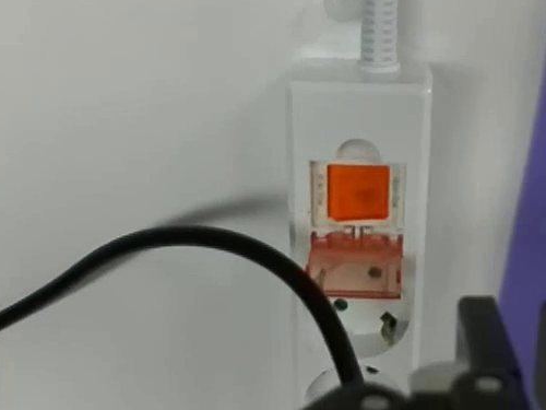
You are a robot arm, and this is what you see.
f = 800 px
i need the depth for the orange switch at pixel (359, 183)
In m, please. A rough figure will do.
~0.28 metres.
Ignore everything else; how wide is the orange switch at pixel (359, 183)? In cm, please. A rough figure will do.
~2 centimetres.
